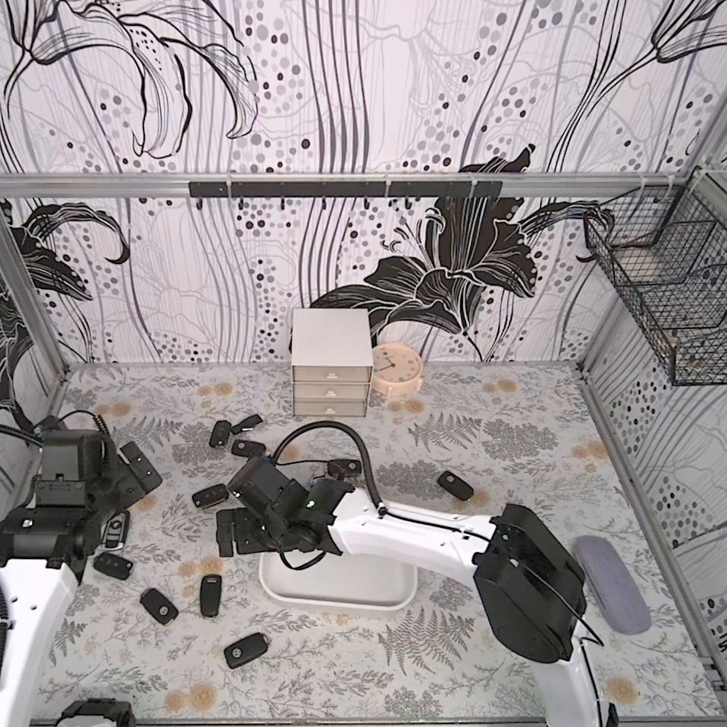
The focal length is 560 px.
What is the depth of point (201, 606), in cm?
88.4
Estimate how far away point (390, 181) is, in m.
0.914
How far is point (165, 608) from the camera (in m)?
0.878
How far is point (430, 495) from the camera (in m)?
1.024
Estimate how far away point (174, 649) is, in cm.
85.3
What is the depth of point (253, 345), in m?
1.237
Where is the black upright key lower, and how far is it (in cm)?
(210, 584), 90.3 cm
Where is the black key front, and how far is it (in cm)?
(242, 651), 83.2 cm
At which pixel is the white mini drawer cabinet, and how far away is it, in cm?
(332, 347), 106.9 cm
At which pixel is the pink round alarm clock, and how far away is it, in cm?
(395, 366), 119.6 cm
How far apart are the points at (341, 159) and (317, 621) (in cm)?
75.2
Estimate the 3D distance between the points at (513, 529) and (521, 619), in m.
0.079
